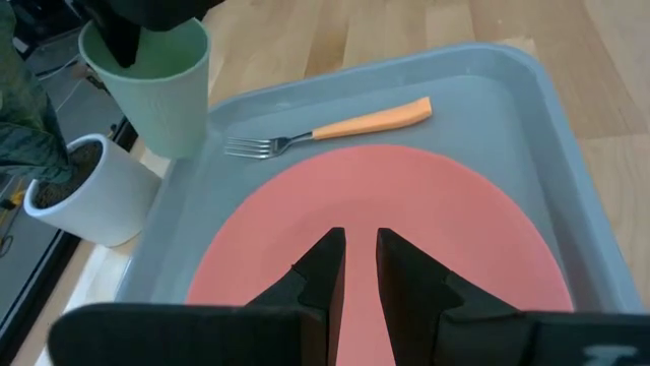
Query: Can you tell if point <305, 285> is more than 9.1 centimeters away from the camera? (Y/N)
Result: N
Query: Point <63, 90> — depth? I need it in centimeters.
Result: 281.3 centimeters
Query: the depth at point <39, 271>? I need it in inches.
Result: 12.9 inches
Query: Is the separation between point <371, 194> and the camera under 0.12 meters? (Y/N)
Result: N
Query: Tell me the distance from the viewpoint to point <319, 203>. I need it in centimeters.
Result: 27.5 centimeters
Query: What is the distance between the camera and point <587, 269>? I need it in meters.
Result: 0.187 meters
